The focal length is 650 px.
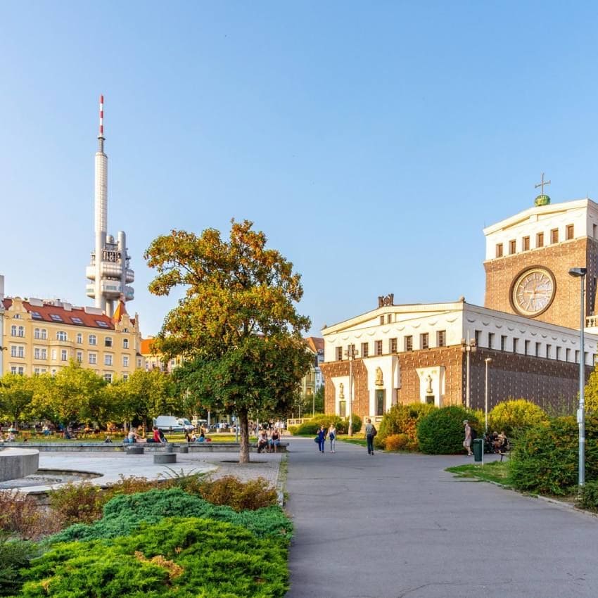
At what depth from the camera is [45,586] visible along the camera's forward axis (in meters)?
6.24

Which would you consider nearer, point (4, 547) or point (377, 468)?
point (4, 547)

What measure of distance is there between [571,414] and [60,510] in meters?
15.2

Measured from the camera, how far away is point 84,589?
610cm

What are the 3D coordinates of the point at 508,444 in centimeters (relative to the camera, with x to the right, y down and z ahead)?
(1051, 730, 3269)

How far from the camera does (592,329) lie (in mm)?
74438

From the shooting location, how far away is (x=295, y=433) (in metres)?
67.4

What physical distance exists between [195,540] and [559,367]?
216 feet

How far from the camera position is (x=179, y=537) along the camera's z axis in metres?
7.72

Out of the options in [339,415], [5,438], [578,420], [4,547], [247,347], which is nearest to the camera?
[4,547]

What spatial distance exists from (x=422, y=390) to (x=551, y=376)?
1490cm

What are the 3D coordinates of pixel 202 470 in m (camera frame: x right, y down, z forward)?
(-3.41, 6.08, 23.09)

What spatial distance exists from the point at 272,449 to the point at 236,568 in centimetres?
2979

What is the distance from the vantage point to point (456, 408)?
117 ft

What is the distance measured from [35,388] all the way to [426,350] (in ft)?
121

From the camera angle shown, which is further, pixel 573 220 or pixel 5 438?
pixel 573 220

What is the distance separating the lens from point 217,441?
4750 cm

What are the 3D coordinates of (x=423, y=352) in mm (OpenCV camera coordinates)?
(11678, 5062, 61219)

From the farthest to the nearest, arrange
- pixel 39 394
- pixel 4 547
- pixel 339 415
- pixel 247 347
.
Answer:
1. pixel 339 415
2. pixel 39 394
3. pixel 247 347
4. pixel 4 547

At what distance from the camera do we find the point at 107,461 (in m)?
27.8

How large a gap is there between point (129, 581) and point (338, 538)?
559 cm

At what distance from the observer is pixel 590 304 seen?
3110 inches

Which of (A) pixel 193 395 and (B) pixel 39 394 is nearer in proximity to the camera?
(A) pixel 193 395
